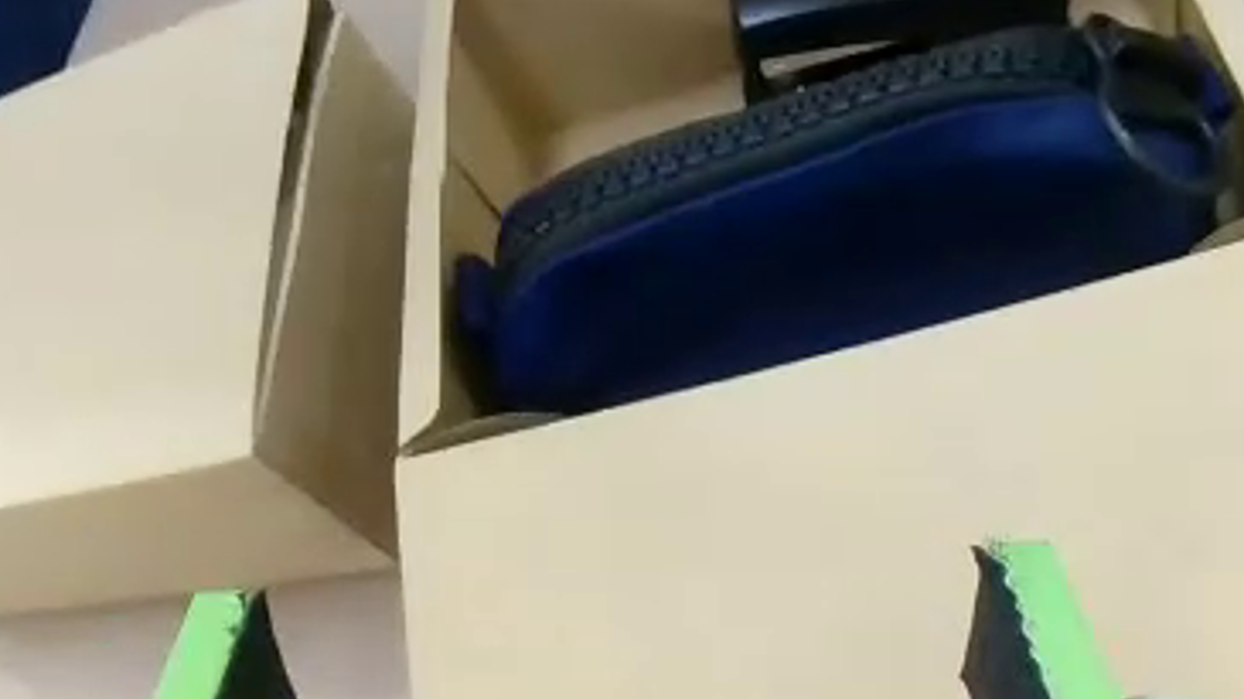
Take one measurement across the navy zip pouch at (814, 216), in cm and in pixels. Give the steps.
Real size ≈ 21.3 cm
Endpoints: (453, 314), (1230, 105)
Size in pixels = √((1230 - 453)² + (314 - 105)²) = 805 px
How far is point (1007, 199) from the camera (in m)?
0.287
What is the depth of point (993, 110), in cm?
27.8
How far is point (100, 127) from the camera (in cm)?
41.7
